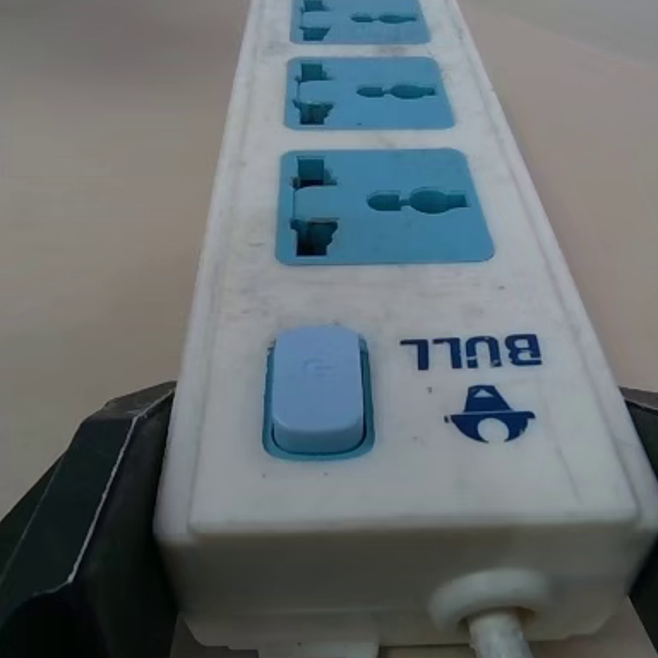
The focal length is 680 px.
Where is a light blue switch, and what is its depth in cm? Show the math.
Location: (317, 396)
Edges: (269, 390), (362, 390)
Size in pixels = 362 − 269 = 93 px
Actual size ≈ 1.0 cm
Depth = focal length × actual size / size in pixels = 680 × 1.0 / 93 = 7.3 cm
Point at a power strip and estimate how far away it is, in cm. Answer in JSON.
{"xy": [405, 461], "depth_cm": 7.3}
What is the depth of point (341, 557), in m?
0.071
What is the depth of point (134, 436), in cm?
7.4
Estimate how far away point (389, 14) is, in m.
0.170
